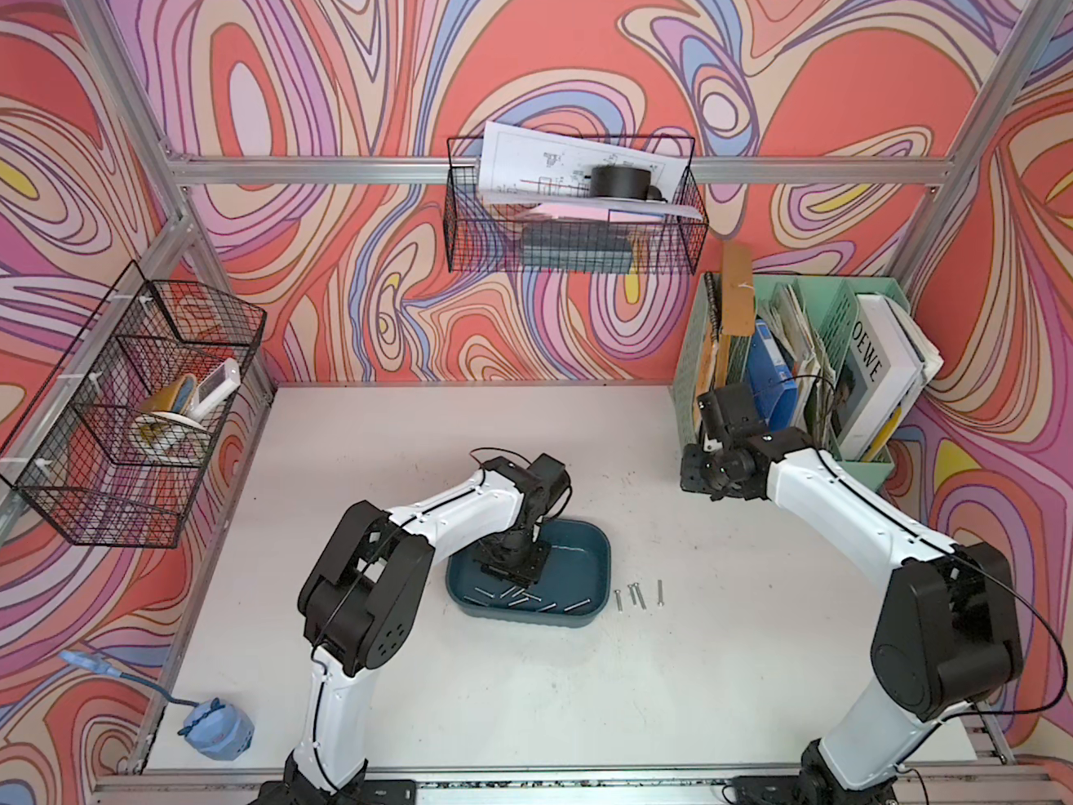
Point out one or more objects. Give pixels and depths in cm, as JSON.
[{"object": "white tube in left basket", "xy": [215, 387], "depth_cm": 75.9}]
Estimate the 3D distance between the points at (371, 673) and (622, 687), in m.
0.449
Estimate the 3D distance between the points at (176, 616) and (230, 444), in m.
0.324
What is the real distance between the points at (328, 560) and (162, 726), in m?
0.512
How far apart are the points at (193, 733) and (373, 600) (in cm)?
40.8
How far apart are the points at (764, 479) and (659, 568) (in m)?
0.364
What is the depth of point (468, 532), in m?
0.615
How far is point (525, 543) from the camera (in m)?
0.799
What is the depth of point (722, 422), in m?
0.734
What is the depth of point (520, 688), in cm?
84.8
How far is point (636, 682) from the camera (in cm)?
85.8
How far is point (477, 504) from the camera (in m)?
0.631
